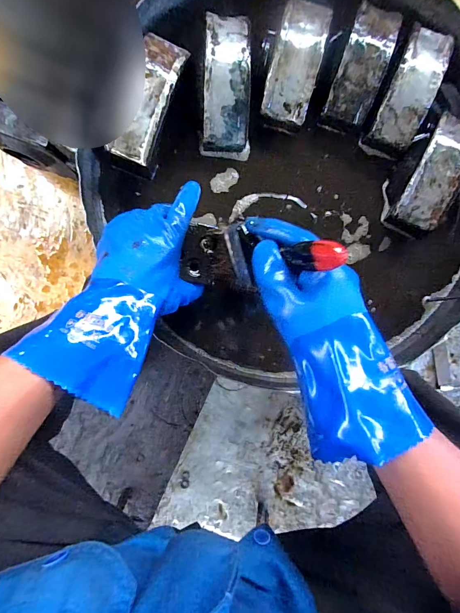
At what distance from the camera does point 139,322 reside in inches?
12.69

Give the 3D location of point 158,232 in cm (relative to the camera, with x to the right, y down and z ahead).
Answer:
(-7.7, -8.0, 35.1)

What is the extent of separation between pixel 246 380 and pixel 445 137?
0.420 meters

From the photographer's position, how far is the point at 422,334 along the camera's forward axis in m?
0.455

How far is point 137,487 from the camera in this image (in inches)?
31.80

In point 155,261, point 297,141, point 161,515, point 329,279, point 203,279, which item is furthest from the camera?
point 161,515

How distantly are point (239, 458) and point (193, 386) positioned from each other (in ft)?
0.703

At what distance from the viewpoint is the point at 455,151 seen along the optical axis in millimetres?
414

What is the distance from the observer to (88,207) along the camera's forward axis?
1.363 feet

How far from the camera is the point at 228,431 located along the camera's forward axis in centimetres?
80.8

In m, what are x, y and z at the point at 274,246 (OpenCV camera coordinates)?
(0.041, -0.055, 0.299)

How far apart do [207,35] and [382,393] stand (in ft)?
1.548

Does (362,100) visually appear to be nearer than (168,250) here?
No

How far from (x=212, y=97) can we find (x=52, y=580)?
0.502m

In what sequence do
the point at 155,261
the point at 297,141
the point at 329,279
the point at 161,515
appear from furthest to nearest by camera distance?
the point at 161,515, the point at 297,141, the point at 155,261, the point at 329,279

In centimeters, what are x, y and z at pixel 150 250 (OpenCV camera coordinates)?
(-8.4, -5.9, 34.3)

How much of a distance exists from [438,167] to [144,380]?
0.717 m

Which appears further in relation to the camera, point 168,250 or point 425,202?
point 425,202

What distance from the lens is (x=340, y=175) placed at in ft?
1.547

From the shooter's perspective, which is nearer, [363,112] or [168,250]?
[168,250]

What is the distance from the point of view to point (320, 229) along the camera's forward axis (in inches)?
18.58

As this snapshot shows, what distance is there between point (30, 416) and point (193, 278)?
0.217m

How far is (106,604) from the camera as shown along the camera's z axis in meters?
0.214
